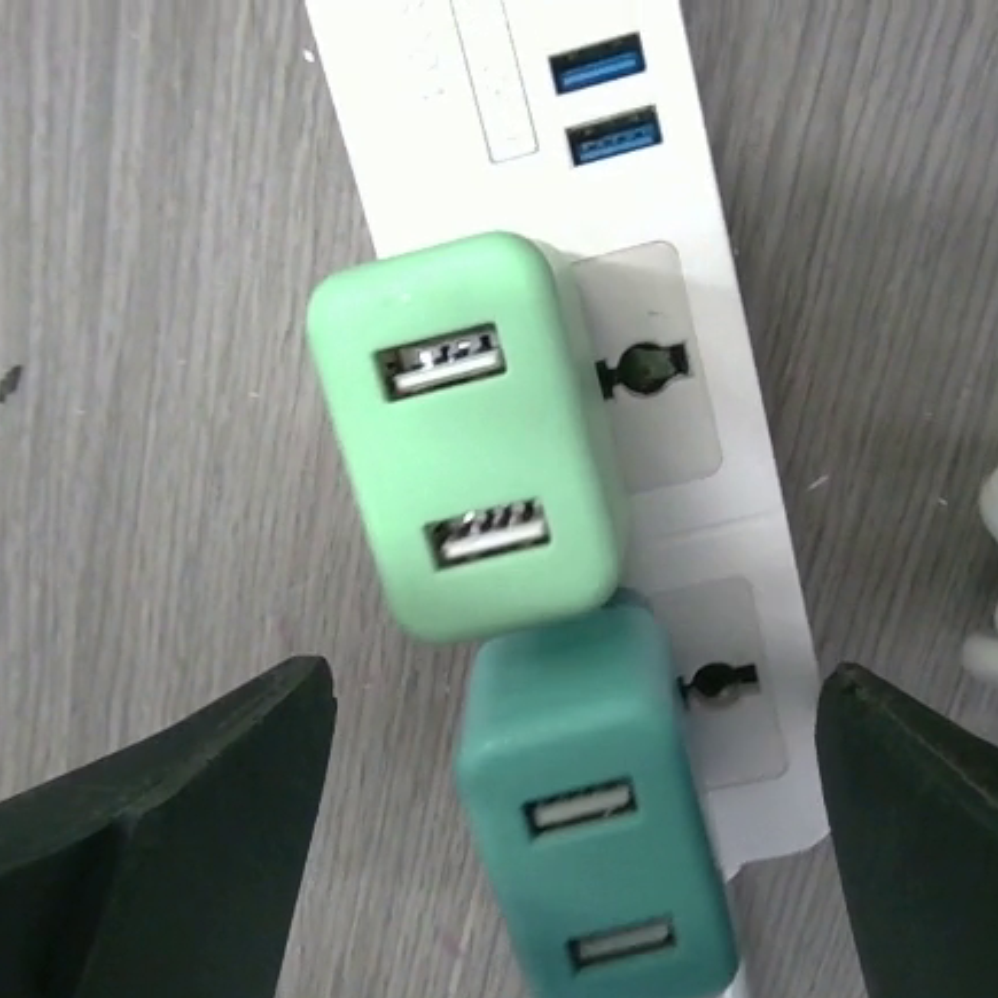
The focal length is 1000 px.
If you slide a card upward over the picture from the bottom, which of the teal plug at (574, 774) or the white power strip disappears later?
the white power strip
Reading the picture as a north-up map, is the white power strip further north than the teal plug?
yes
